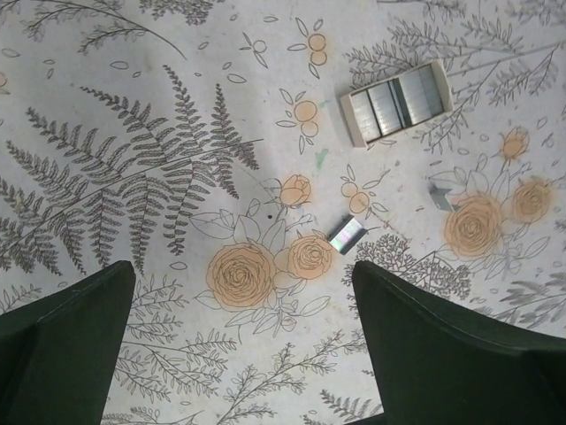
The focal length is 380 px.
Determine whether the surface at column 465, row 252 or the surface at column 134, row 168 is closer to the camera.
the surface at column 134, row 168

What distance separates the surface at column 233, row 139 from the surface at column 262, row 239?
roughly 0.058m

Tell me the distance from the camera to the surface at column 262, row 239.
roughly 0.216m

What's the distance to the surface at column 233, row 139 from the camera position?
roughly 0.205m

What distance is the surface at column 151, row 350 from the camera at?
roughly 0.211m

